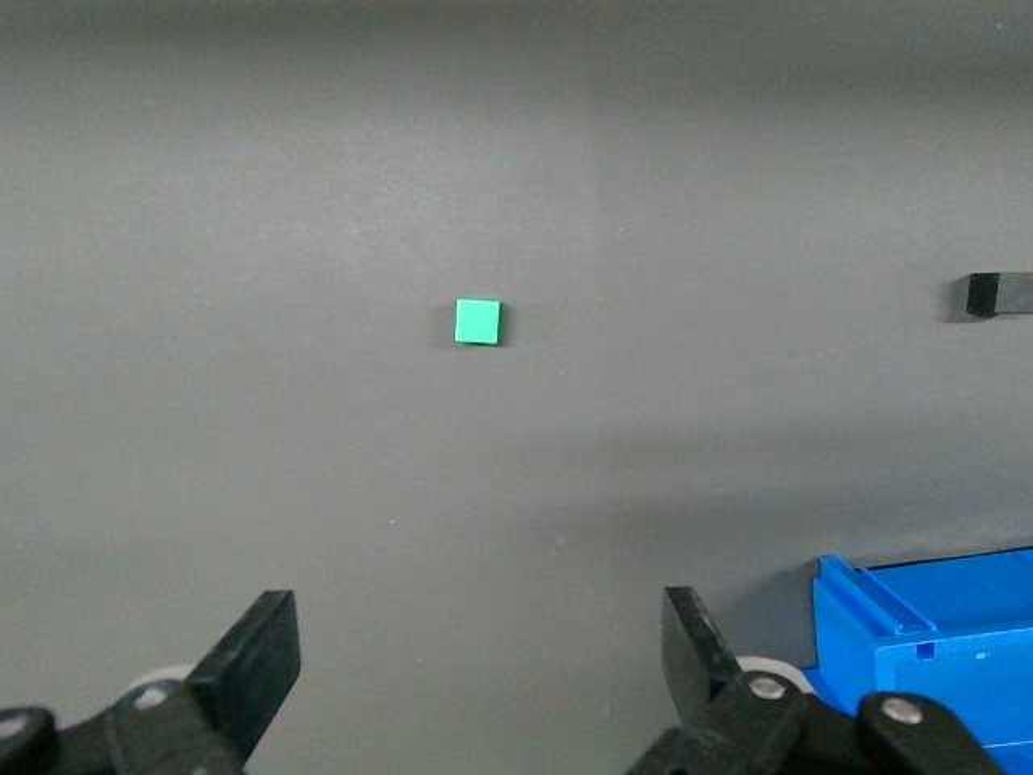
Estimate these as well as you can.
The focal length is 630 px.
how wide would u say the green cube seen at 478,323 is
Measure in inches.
1.6 inches
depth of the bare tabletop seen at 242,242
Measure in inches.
21.6 inches
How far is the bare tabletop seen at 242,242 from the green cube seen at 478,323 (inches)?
8.8 inches
